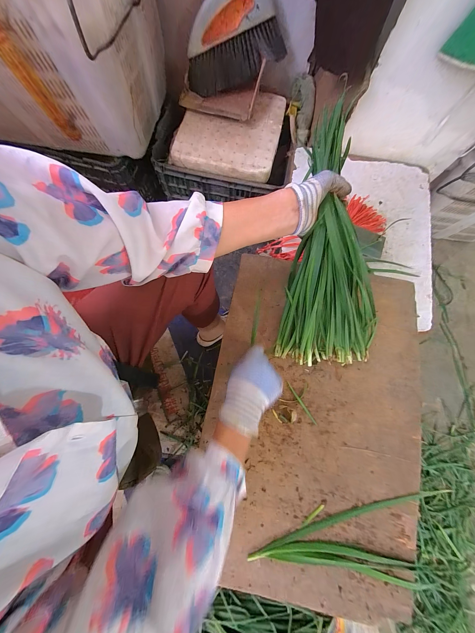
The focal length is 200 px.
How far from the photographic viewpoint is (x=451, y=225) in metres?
0.862

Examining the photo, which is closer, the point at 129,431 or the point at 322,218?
the point at 129,431

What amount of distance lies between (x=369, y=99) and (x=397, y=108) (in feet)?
0.278

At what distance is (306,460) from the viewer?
1.211ft

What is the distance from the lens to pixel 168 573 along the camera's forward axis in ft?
0.653

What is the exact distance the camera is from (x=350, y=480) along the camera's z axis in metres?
0.359

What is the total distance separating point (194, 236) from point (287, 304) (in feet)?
0.682

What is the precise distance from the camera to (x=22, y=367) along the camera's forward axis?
16.5 centimetres

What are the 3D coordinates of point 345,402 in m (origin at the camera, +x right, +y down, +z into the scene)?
(0.209, 0.167, 0.387)

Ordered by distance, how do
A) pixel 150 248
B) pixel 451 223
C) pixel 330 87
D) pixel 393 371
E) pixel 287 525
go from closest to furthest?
pixel 150 248 → pixel 287 525 → pixel 393 371 → pixel 330 87 → pixel 451 223

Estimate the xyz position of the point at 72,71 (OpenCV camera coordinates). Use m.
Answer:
(-0.364, -0.541, 0.440)

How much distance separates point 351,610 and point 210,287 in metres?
0.616

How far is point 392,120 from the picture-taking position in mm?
566

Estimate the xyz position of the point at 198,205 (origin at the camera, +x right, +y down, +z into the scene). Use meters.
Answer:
(-0.050, -0.143, 0.257)

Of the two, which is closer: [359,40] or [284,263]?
[284,263]

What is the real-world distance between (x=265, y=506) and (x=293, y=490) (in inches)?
2.29

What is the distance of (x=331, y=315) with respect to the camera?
37.1cm

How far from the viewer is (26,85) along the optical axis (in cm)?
48.4

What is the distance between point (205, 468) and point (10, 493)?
0.594ft

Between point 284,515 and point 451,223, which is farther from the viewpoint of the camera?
point 451,223

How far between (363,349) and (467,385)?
0.902 m

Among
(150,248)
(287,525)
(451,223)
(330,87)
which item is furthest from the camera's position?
(451,223)

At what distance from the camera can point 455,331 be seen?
0.898 meters
